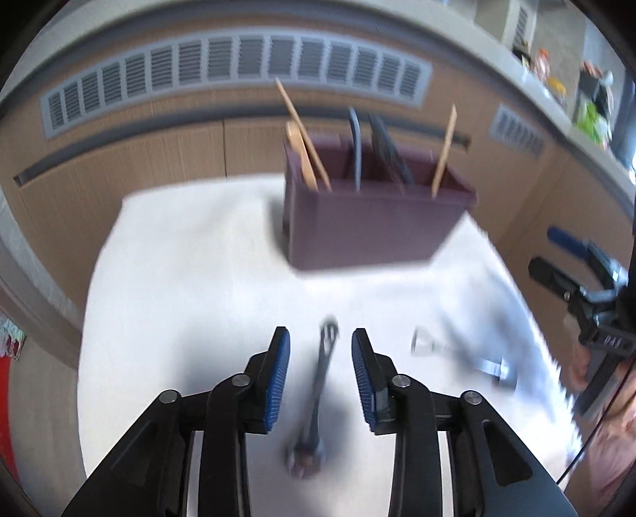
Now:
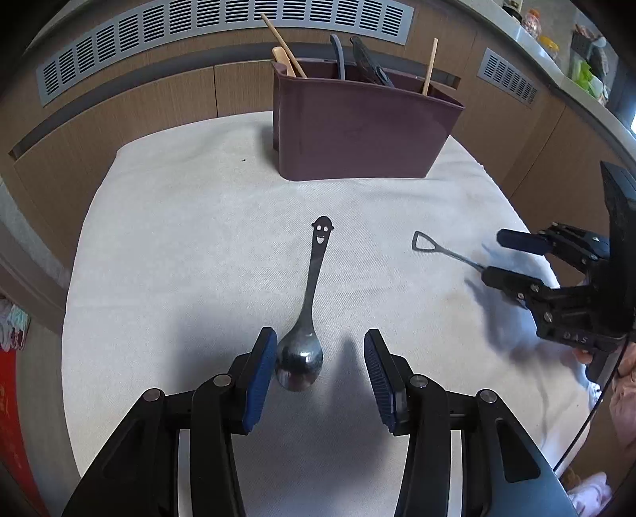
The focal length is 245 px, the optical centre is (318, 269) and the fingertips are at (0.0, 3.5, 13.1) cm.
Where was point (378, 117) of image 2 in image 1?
[391, 221]
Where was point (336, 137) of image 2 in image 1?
[347, 240]
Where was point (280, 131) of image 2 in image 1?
[293, 228]
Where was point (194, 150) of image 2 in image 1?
[203, 221]
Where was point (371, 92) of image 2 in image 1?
[385, 201]
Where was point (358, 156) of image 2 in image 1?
[366, 254]
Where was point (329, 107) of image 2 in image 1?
[344, 216]
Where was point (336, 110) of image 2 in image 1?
[350, 217]
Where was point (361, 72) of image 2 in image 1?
[376, 161]
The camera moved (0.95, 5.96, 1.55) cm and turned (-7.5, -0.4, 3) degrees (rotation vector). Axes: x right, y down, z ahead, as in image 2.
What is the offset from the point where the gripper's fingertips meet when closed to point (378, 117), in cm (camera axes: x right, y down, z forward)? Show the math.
Match in image 1: (391, 221)
Lens distortion: too large to triangulate
Estimated depth ~ 17.8 cm
Right of the camera ~ 5.2 cm
Down from the camera ~ -13.1 cm
Offset = (right, down, depth) - fingertips = (5.2, -13.1, 17.8) - (0.0, 3.5, 13.1) = (5.2, -16.6, 4.7) cm
Between the fingers? no
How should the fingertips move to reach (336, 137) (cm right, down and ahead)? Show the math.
Match in image 1: (347, 240)
Lens distortion: too large to triangulate
Estimated depth ~ 19.0 cm
Right of the camera ~ 1.5 cm
Down from the camera ~ -11.4 cm
Offset = (right, down, depth) - fingertips = (1.5, -11.4, 19.0) - (0.0, 3.5, 13.1) = (1.5, -14.9, 5.9) cm
Between the fingers? no
